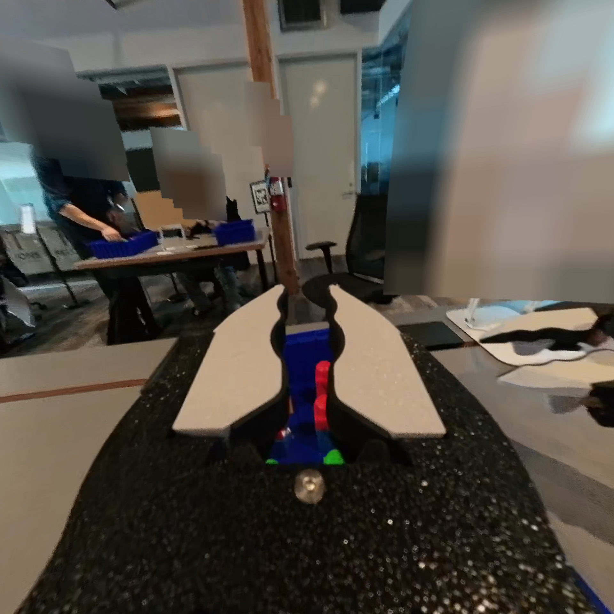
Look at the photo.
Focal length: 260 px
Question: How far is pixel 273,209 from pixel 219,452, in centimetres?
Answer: Approx. 246.0 cm.

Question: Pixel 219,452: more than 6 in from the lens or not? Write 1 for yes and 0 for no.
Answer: 0

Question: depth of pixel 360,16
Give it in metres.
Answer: Approx. 2.844 m.

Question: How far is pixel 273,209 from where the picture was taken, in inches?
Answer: Approx. 91.6 in.

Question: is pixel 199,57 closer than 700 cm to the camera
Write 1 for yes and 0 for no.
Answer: 1

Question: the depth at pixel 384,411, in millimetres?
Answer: Approx. 68 mm.

